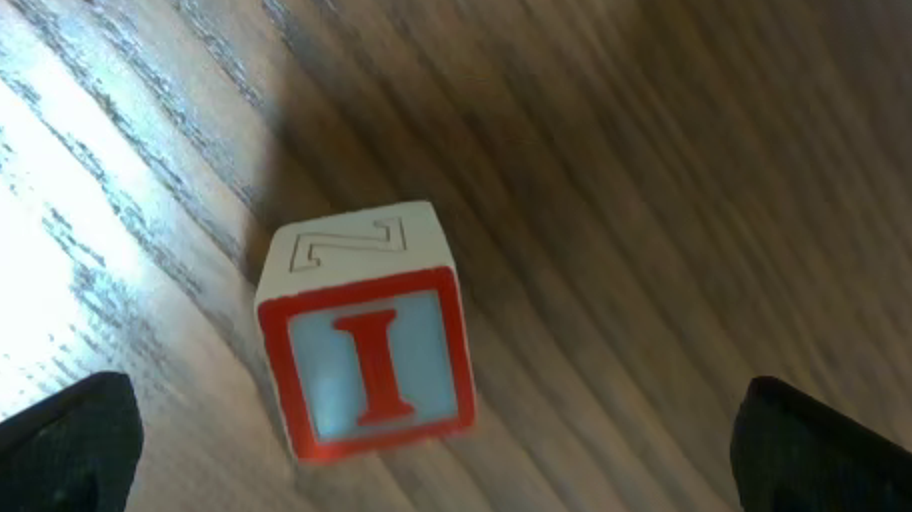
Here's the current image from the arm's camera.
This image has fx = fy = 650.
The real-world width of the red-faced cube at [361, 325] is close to 2.9 centimeters.
